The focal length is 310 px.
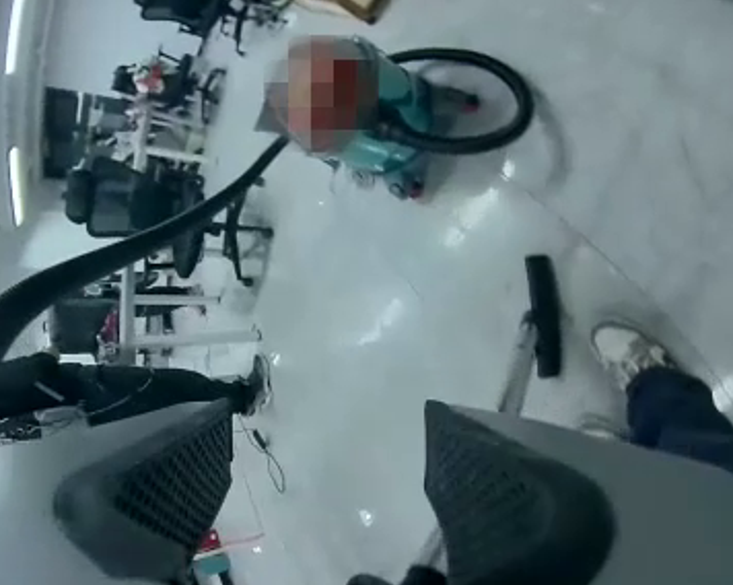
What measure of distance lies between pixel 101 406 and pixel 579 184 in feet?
5.731

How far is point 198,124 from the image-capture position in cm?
306.9

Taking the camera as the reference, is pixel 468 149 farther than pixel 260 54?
No

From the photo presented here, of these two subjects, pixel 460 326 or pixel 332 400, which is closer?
pixel 460 326

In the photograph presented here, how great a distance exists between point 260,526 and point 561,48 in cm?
268.7

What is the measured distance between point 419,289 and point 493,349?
0.267 metres

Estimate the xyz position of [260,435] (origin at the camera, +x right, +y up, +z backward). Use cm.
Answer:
(-60.1, -85.5, -170.8)

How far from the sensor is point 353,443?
111.1 cm

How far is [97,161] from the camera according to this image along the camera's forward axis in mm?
1297

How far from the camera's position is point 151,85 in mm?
2367

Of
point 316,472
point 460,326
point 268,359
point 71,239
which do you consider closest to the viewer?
point 460,326

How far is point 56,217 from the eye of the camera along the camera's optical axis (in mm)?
3444

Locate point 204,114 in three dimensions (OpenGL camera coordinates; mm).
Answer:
(-1855, 2068, -2968)

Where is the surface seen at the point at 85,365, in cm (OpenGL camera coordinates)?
(-122.1, -36.2, -105.2)

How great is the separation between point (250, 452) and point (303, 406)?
83.9 cm

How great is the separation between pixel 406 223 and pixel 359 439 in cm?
76.5

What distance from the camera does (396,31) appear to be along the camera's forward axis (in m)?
0.924

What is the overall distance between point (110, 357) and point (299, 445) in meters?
1.033

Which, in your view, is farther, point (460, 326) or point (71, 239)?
point (71, 239)

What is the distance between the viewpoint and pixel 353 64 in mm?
570

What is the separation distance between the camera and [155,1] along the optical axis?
64.82 inches

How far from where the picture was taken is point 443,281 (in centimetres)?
84.3

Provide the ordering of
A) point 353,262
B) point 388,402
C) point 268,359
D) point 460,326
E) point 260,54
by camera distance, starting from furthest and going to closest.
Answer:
1. point 260,54
2. point 268,359
3. point 353,262
4. point 388,402
5. point 460,326
